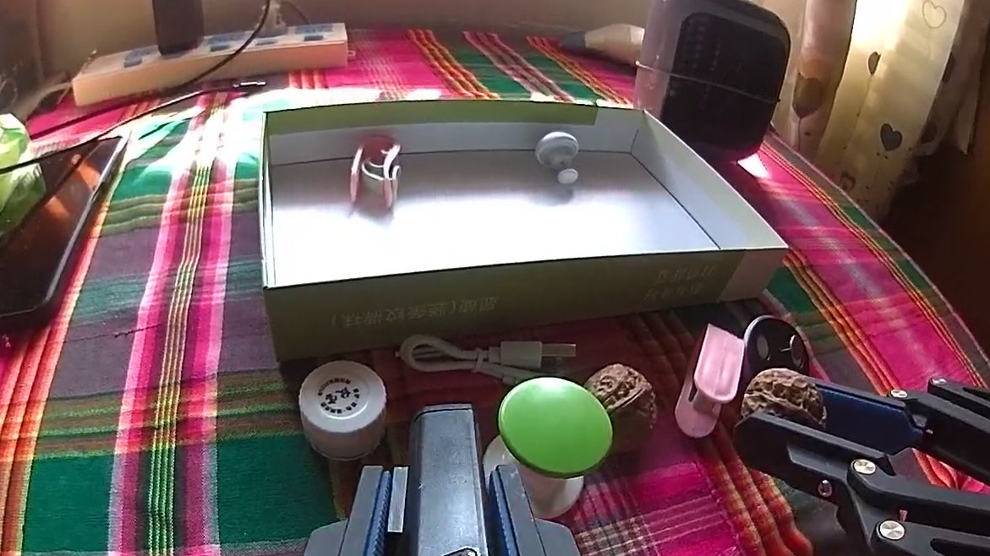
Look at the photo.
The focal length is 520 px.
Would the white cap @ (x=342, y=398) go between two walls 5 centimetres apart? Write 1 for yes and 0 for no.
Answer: 1
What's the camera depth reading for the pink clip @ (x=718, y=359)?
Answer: approx. 17.8 centimetres
